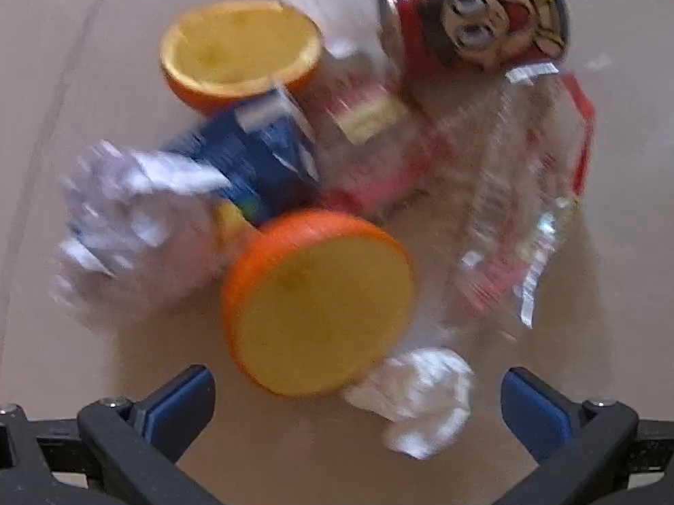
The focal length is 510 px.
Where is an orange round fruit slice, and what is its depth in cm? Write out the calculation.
Position in the image: (317, 298)
Edge pixels: (259, 383), (371, 224)
Apparent span = √((371 - 259)² + (383 - 224)²) = 194 px
Actual span ≈ 7.3 cm
Depth = focal length × actual span / apparent span = 510 × 7.3 / 194 = 19.2 cm
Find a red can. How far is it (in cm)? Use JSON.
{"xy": [479, 22], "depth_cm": 21.1}
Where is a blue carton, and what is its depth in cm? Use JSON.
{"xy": [260, 145], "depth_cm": 19.5}
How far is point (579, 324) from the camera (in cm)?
22.9
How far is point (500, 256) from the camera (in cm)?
21.5
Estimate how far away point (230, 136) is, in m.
0.200
